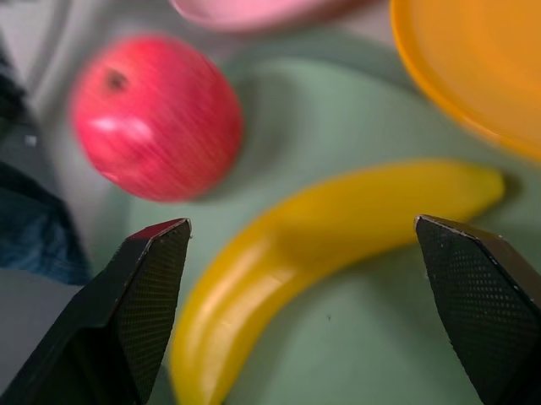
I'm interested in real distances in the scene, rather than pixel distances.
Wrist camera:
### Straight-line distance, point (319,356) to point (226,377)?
roughly 0.037 m

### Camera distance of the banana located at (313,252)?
roughly 0.126 m

